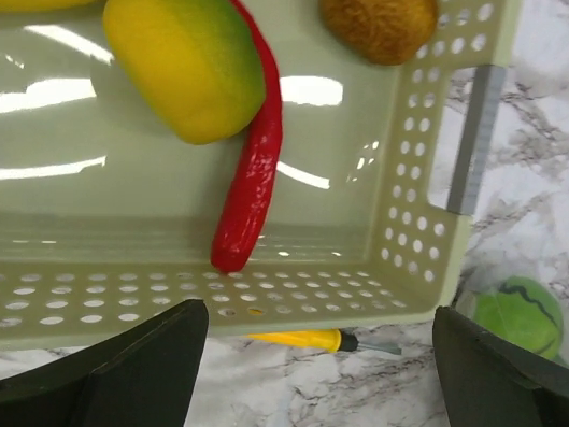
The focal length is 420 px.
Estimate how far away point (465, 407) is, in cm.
11.2
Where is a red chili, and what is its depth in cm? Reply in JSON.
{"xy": [251, 162], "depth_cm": 23.3}
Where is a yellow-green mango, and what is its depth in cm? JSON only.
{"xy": [185, 65], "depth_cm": 16.8}
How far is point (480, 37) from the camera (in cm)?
22.6
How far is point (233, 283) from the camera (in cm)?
24.3
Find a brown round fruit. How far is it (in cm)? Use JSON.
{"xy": [381, 23], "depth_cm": 22.5}
